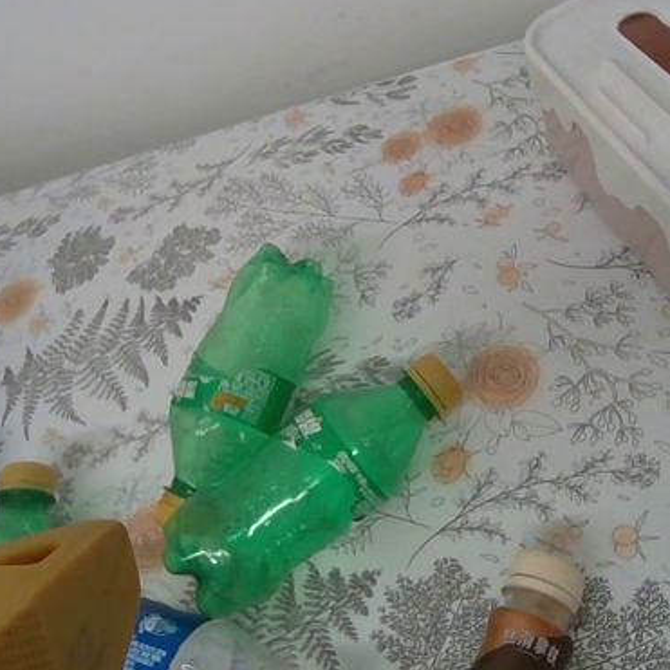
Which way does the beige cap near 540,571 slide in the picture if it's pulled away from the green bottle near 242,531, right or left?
right
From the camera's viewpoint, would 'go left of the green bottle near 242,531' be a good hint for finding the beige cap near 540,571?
no
